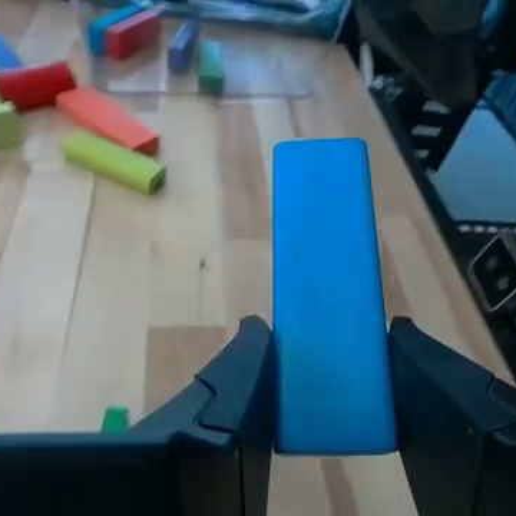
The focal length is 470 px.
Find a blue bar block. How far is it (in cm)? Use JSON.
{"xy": [182, 45], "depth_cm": 45.7}
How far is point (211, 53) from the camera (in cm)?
46.4
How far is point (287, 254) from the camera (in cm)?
10.7
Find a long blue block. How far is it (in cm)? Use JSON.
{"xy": [334, 413], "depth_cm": 9.1}
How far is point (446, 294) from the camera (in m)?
0.341
